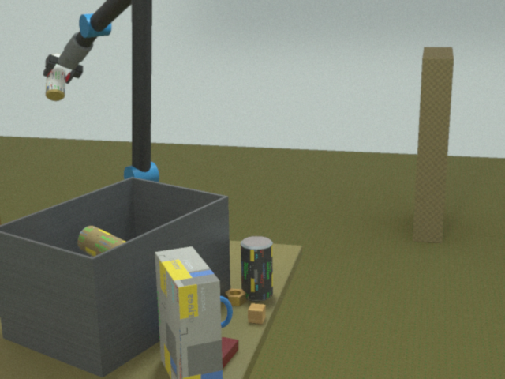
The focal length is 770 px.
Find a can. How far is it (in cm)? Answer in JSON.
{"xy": [56, 83], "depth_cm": 212.7}
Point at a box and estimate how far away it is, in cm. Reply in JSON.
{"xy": [188, 315], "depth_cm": 119.1}
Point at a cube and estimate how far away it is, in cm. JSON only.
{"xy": [256, 313], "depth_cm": 148.7}
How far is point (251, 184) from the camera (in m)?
5.191
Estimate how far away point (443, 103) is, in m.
3.898
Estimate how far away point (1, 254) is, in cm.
138.6
